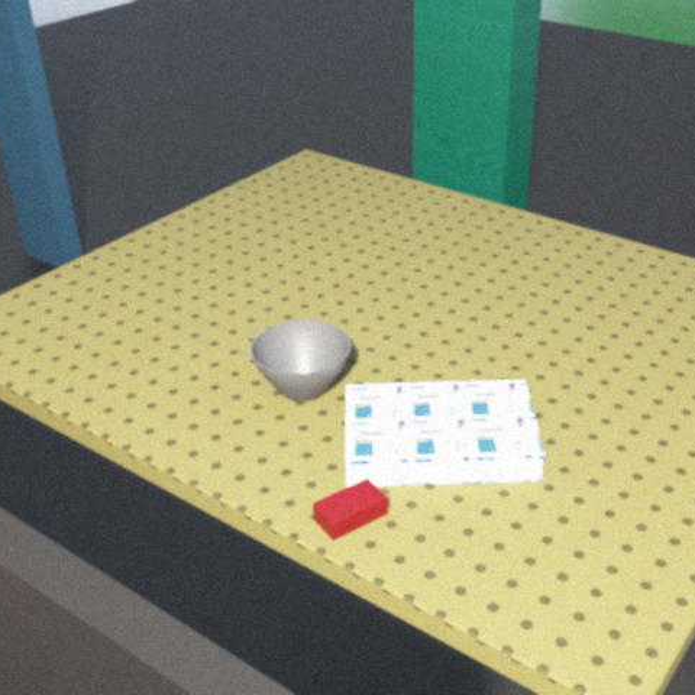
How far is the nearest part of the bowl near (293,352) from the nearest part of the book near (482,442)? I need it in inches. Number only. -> 0.6
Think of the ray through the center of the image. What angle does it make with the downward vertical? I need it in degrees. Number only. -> 57
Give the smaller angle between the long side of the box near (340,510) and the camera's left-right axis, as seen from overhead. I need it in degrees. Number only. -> 33
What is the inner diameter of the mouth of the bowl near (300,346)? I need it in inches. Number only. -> 4.1
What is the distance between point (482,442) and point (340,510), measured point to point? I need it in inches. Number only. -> 6.4
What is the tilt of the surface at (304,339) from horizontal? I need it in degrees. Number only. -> 65
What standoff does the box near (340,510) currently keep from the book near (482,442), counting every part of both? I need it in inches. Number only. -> 0.5
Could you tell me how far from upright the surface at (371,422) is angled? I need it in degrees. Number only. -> 90
